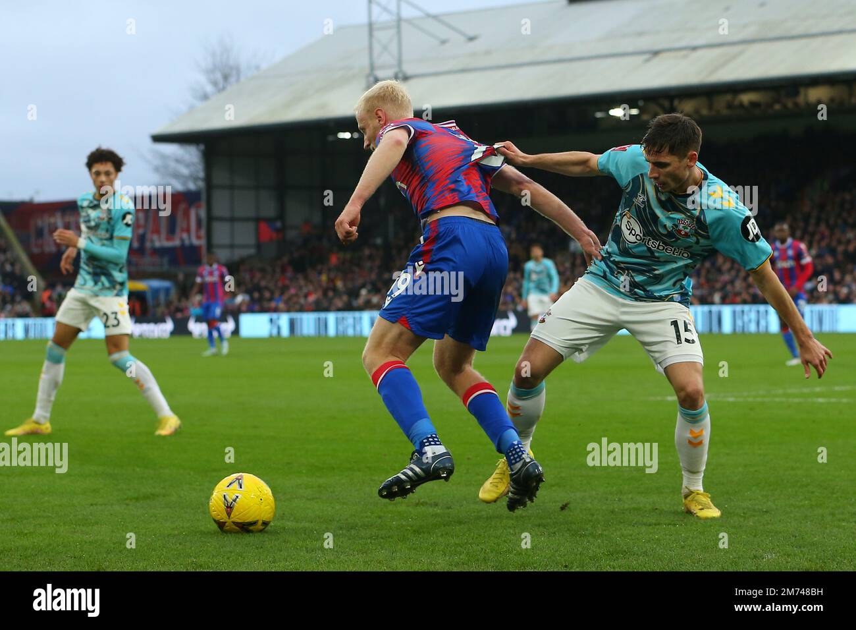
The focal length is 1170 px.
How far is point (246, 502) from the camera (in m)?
5.516
